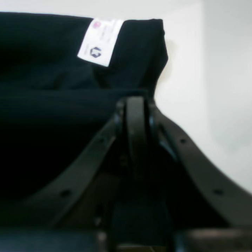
Input: Find the distance between the surface at column 248, row 166 and the camera. (in metres) Tell me briefly.
Output: Close to 0.203 m.
Input: From the surface at column 239, row 54, how far is the surface at column 139, row 14? (in metres) Answer in a sentence.
Output: I get 0.132 m.
Input: How far does the surface at column 239, row 54 lie from the point of view of this shot? (in metres) Tell me briefly.
Output: Looks like 0.226 m.
Input: What's the distance to the surface at column 227, row 73 from the camera position? (in metres) Tell me briefly.
Output: 0.220 m or so.
Input: Find the real distance, not the image one, between the surface at column 209, row 127 and the surface at column 227, row 73. (in metres) Tell me briefly.
Output: Approximately 0.072 m.
Input: So how far away from us is the surface at column 222, row 139 in this picture? (in metres) Answer in a sentence.
Output: I'd estimate 0.205 m.
Input: How far away does the surface at column 227, row 136 sit from the point where this was shot? (in metres) Tell me briefly.
Output: Depth: 0.206 m.
